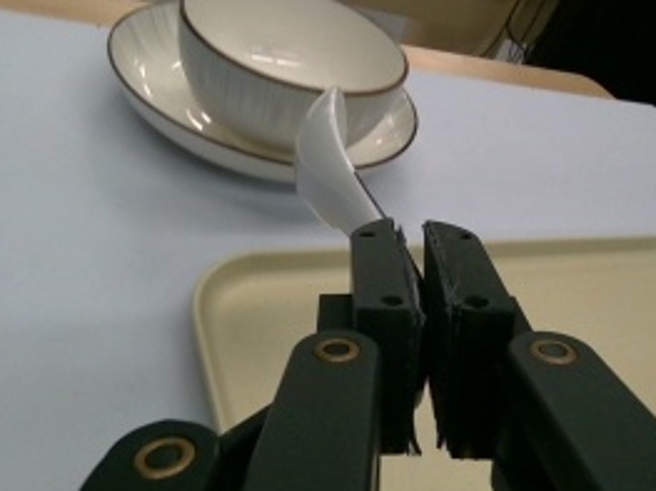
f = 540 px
viewer distance to the spoon at x=330, y=168 (meters):
0.161
lens-to-bowl at x=283, y=56 distance (meters):
0.318
d(the surface at x=392, y=213, the bowl at x=283, y=56) (meters):
0.112
est. distance the surface at x=218, y=367 to the spoon at x=330, y=168 (meters):
0.090
